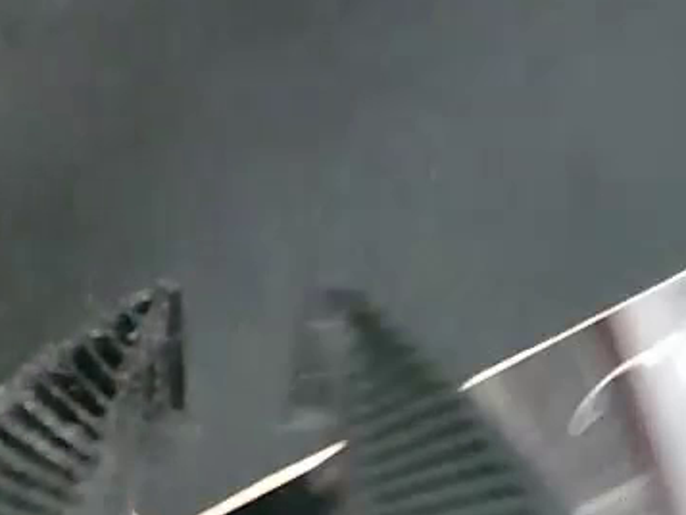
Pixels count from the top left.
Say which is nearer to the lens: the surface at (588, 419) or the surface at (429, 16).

the surface at (429, 16)

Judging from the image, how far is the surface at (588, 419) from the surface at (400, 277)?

roughly 807mm

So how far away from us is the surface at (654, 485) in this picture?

roughly 1016mm

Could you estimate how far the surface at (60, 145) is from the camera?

roughly 232mm

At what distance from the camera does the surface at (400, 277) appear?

roughly 281mm

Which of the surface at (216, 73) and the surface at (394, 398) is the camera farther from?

the surface at (216, 73)

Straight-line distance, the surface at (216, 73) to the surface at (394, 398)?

roughly 158mm

